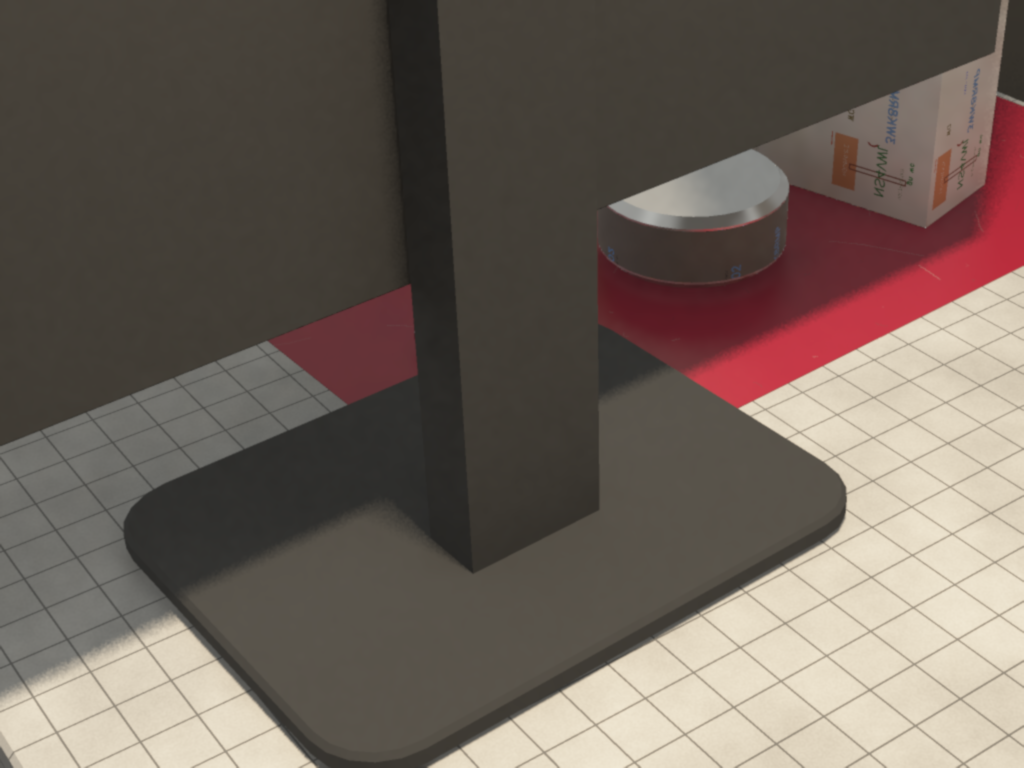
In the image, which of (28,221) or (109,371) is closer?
(28,221)

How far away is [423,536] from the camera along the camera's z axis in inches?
23.24

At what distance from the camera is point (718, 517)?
593 mm

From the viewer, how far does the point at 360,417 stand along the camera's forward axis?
0.653 metres

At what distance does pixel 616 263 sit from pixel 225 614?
0.894ft

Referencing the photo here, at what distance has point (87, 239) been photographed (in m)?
0.458

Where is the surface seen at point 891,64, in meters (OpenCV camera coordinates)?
(0.141, -0.119, 0.635)

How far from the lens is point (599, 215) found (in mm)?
761

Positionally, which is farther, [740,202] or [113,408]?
[740,202]

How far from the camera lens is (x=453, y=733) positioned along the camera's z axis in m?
0.514

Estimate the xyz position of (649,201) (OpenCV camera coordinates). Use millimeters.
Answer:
(60, -79, 739)

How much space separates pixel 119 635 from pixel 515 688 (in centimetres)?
13.9

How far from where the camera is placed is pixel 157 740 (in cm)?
52.7

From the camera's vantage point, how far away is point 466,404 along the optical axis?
0.536m

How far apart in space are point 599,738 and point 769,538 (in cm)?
10.3

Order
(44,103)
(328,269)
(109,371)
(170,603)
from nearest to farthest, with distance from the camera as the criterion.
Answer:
(44,103)
(109,371)
(328,269)
(170,603)

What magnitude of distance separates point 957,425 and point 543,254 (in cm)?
21.0

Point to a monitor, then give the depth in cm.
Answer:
(468, 196), 49.9 cm
